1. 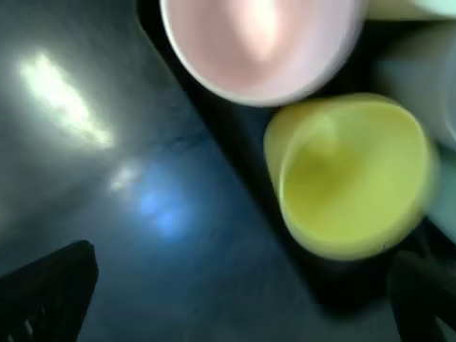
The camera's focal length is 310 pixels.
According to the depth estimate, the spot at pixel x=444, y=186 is 7.3 inches from the camera.
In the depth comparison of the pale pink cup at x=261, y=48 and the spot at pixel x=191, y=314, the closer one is the pale pink cup at x=261, y=48.
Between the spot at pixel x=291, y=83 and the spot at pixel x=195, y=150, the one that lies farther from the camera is the spot at pixel x=195, y=150.
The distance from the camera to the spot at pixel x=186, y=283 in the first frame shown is 9.9 inches.
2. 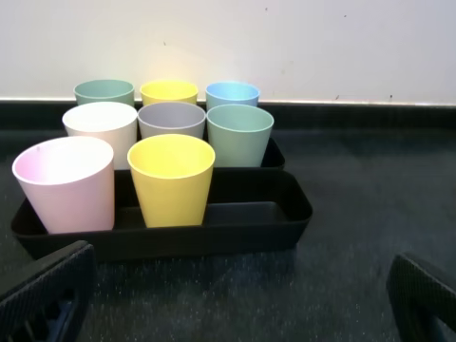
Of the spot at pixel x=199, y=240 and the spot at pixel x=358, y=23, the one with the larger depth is the spot at pixel x=358, y=23.
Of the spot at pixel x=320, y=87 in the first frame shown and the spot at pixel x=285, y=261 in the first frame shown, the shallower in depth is the spot at pixel x=320, y=87 in the first frame shown.
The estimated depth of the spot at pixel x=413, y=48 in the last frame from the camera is 19.3 inches.
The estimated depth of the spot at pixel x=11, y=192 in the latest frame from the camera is 13.4 inches.
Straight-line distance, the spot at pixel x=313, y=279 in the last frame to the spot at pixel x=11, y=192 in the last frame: 13.1 inches.
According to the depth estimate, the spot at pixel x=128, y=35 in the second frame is 16.2 inches from the camera.
